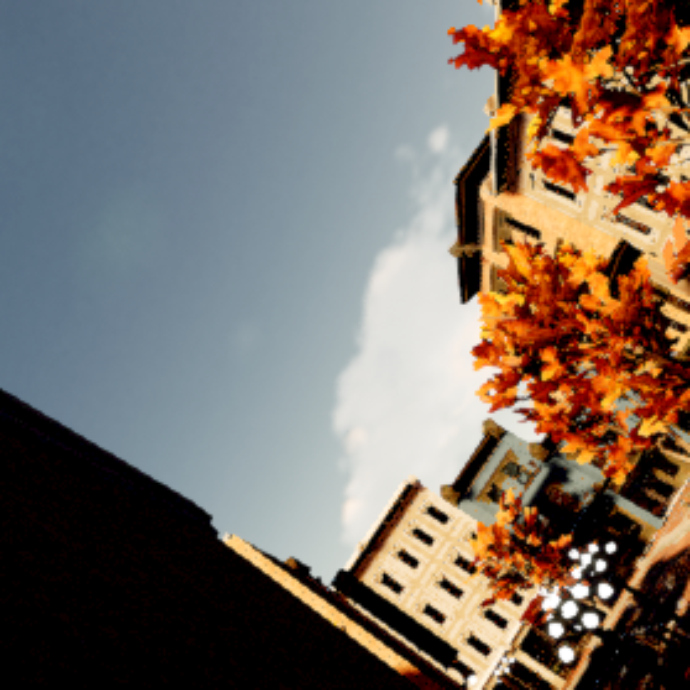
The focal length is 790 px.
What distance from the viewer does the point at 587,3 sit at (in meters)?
14.7

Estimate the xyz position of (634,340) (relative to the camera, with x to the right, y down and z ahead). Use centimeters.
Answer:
(875, -6, 2416)

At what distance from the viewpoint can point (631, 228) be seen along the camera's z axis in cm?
3068

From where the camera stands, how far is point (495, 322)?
80.7ft

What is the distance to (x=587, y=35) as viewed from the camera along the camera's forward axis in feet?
49.5

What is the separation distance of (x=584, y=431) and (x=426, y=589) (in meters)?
17.7

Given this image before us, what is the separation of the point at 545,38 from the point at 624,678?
2110cm

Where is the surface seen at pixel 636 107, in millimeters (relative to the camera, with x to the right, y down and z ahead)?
(5409, -4316, 15116)

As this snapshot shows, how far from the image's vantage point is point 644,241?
3090 centimetres

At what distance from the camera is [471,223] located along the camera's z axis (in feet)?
121

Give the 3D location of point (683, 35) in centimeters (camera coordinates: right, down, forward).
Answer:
(588, -529, 1429)

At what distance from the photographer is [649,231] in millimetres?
30197

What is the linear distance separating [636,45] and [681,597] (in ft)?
63.6

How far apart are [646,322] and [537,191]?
9.38 m

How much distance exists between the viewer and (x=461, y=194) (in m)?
34.3

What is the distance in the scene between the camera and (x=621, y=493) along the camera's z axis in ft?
154
